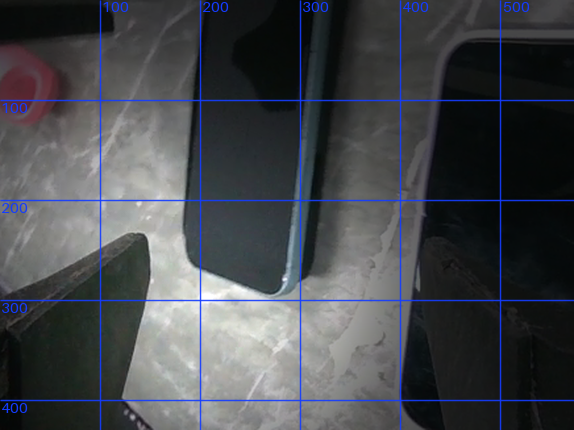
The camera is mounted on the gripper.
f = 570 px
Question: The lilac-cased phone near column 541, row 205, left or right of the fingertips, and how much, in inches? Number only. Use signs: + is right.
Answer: +3.3

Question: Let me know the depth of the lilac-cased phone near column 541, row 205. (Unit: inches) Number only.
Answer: 7.4

